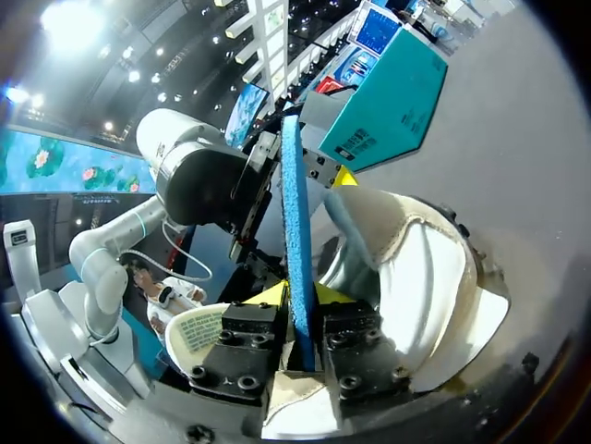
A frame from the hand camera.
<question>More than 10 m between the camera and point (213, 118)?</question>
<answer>no</answer>
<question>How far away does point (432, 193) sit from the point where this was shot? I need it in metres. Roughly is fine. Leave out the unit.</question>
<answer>0.2</answer>
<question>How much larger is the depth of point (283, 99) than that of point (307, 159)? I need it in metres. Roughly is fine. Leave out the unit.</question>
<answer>6.2</answer>
